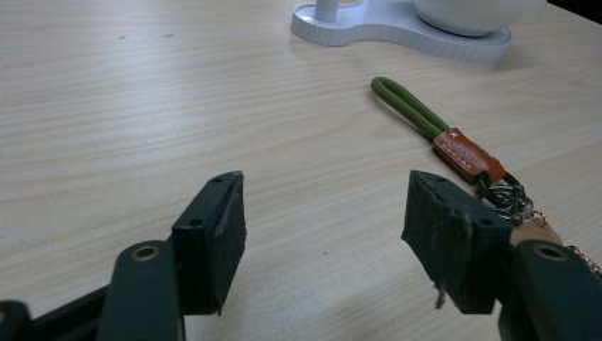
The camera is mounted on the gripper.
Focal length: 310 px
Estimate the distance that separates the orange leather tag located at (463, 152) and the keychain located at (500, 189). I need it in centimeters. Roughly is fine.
3 centimeters

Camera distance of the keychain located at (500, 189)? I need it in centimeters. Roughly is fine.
16 centimeters

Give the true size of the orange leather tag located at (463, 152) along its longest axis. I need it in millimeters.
40 millimeters

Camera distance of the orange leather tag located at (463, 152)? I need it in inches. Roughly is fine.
7 inches

